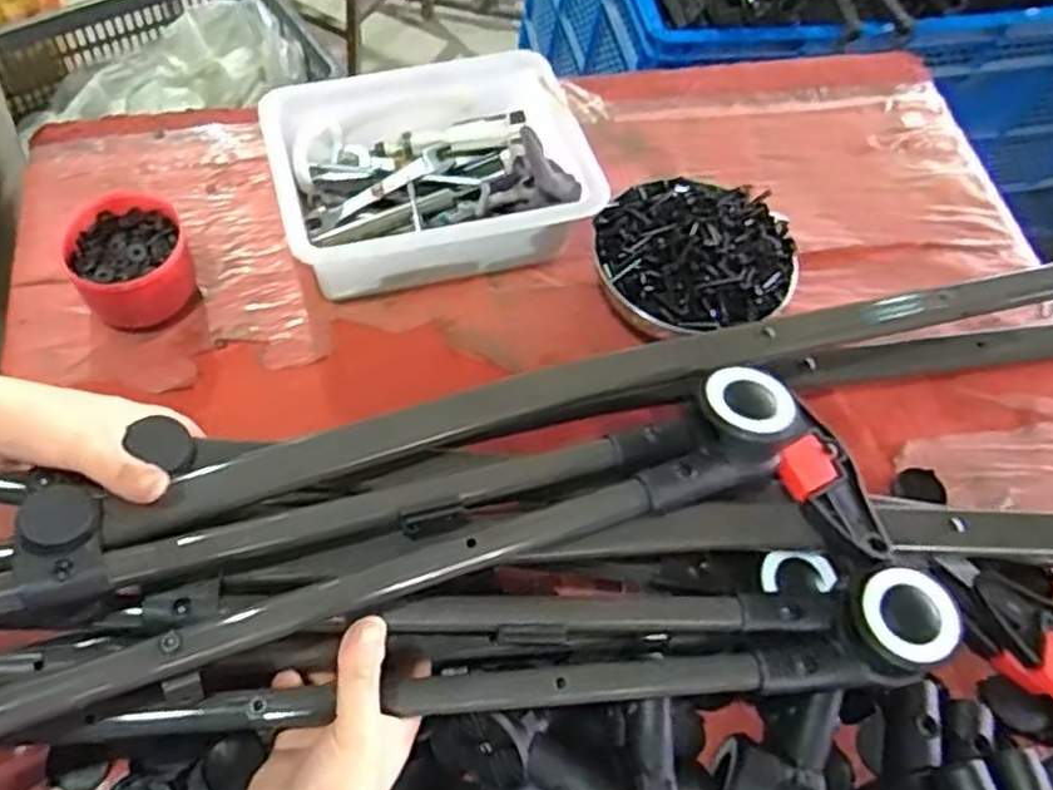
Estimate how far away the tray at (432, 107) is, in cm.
66.8
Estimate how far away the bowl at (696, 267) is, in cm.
62.7
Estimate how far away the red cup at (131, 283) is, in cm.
62.9
